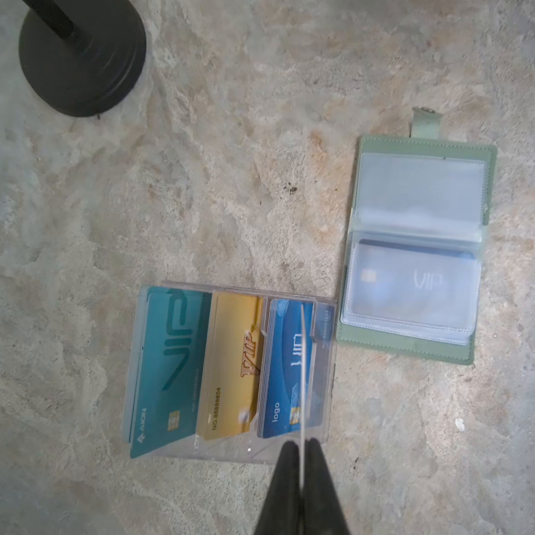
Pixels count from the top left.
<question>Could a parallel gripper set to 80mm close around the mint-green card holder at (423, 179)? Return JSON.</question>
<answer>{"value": false}</answer>
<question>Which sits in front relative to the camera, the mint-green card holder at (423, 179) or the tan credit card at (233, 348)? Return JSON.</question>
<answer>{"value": "tan credit card"}</answer>
